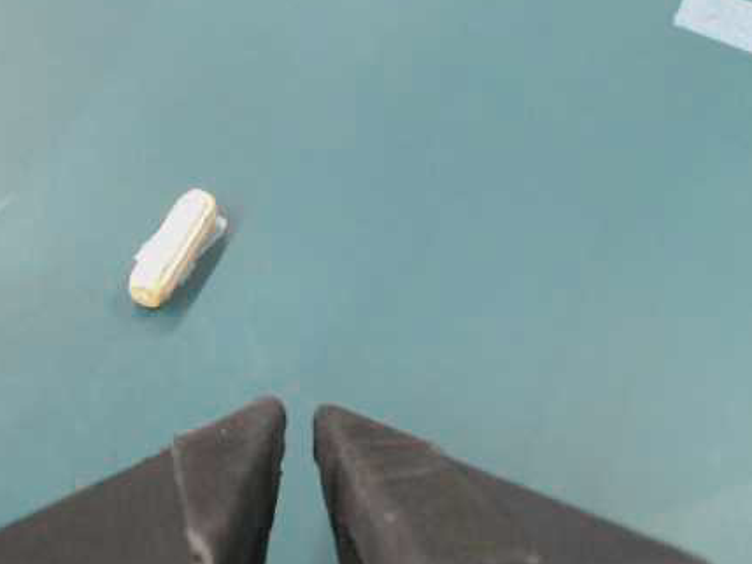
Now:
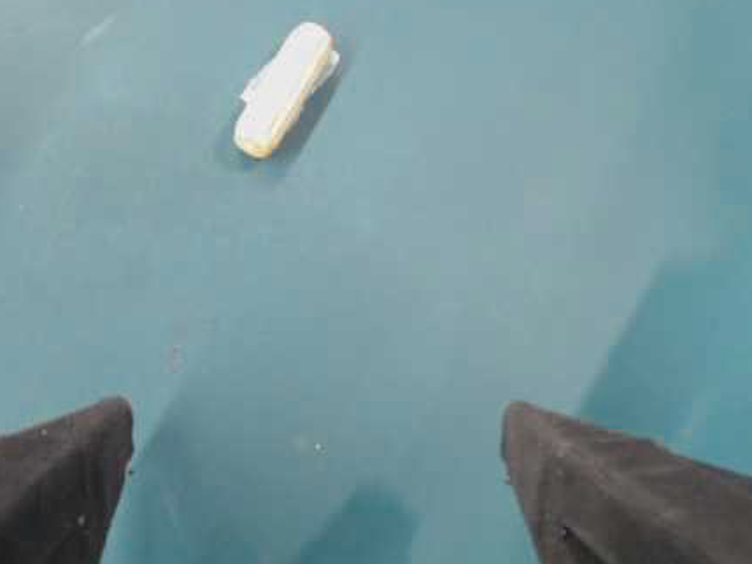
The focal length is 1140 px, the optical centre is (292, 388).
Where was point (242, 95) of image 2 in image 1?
[136, 255]
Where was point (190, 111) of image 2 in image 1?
[86, 271]
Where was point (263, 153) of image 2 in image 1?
[155, 302]
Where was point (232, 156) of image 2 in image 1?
[129, 308]
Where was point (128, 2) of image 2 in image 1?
[27, 182]
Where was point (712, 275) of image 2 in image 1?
[599, 394]
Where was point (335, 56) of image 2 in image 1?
[222, 222]
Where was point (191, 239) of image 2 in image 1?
[91, 383]
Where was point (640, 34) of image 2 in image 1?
[503, 192]
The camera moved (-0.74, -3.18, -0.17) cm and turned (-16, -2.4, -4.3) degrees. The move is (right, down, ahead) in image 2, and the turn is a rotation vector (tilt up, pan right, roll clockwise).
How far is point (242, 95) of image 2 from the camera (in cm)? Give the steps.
In image 1: (136, 255)
Lens distortion: small
Corrected for the turn = (136, 255) rotated by (16, 2.4, 4.3) degrees = (198, -97)
Shift in y = -97 - 95 = -192 px
Pixels from centre = -97 - 388 = -485 px
Depth = (focal length · move down - pixels from centre · move ahead) / shift = (1140 · (-3.18) - (-485) · (-0.17)) / (-192) = (-3625.2 - 82.45) / (-192) = -3707.65 / (-192) = 19.3 cm
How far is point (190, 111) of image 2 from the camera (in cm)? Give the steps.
In image 1: (86, 271)
Lens distortion: small
Corrected for the turn = (86, 271) rotated by (16, 2.4, 4.3) degrees = (144, -82)
Shift in y = -82 - 111 = -193 px
Pixels from centre = -82 - 388 = -470 px
Depth = (focal length · move down - pixels from centre · move ahead) / shift = (1140 · (-3.18) - (-470) · (-0.17)) / (-193) = (-3625.2 - 79.9) / (-193) = -3705.1 / (-193) = 19.2 cm
